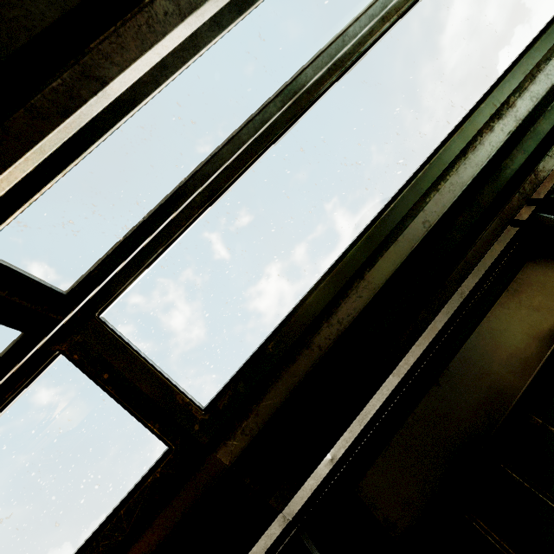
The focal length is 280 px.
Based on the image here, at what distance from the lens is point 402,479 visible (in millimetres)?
1099

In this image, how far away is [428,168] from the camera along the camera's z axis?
136 centimetres

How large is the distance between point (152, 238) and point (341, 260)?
0.83m

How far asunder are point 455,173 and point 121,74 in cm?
147

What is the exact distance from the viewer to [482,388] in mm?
1142

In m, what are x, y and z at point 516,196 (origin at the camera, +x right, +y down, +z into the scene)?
(1.22, -0.41, 1.41)

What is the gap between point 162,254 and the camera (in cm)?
117

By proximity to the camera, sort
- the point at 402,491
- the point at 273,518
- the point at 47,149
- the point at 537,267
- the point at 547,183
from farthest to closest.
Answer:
the point at 547,183 → the point at 537,267 → the point at 273,518 → the point at 402,491 → the point at 47,149

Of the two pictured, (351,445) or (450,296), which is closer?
(351,445)

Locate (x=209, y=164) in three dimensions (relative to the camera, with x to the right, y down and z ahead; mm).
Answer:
(-290, -483, 1184)

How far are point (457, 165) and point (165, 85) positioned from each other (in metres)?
1.36

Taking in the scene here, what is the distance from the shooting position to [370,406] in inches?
48.7

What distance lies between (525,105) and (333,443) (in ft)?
6.43

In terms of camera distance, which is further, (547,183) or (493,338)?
(547,183)

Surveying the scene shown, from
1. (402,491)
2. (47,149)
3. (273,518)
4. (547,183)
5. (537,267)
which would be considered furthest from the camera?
(547,183)

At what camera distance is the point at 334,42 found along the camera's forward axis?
1295mm

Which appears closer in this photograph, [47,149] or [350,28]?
[47,149]

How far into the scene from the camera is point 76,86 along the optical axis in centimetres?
84

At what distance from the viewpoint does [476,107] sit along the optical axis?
1.42m

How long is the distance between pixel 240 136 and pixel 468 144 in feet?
3.75

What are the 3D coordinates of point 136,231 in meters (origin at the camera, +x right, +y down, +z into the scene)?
(-0.57, -0.18, 1.12)

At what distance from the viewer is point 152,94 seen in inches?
37.8

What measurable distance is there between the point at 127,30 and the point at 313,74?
797mm
